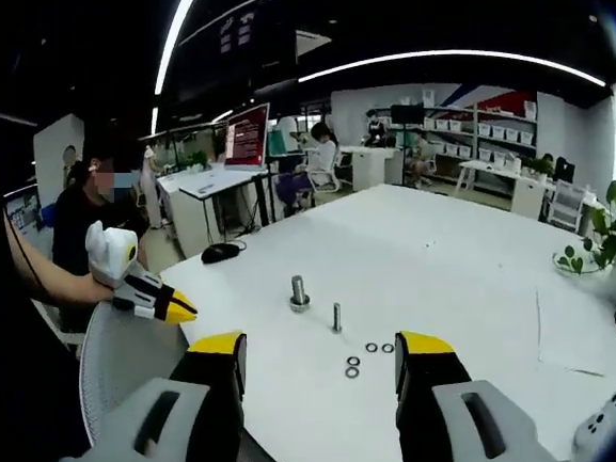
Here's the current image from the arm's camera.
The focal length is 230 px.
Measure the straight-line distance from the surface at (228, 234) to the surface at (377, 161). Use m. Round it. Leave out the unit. 2.5
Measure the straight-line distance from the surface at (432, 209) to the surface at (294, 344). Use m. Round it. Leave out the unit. 0.8
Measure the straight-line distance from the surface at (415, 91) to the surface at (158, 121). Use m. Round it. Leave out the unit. 6.3
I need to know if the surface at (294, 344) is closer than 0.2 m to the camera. No.
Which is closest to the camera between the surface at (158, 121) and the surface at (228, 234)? surface at (228, 234)
